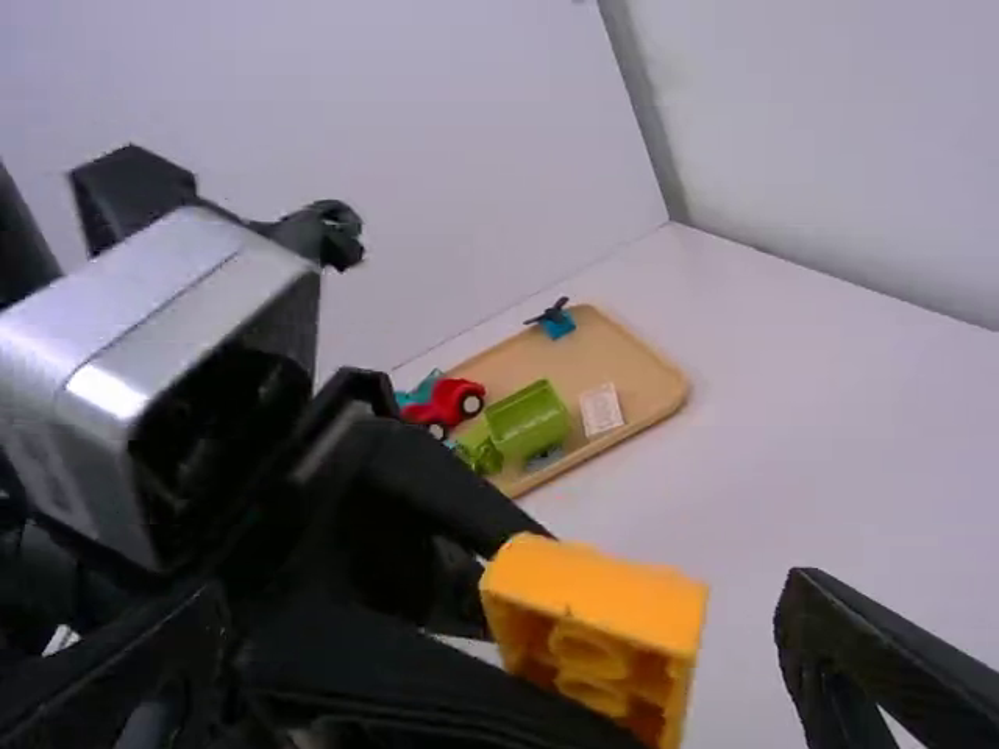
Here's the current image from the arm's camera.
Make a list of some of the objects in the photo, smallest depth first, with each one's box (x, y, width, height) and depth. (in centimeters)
wooden tray: [448, 304, 240, 194]; 53.5 cm
blue toy propeller: [524, 296, 52, 44]; 69.0 cm

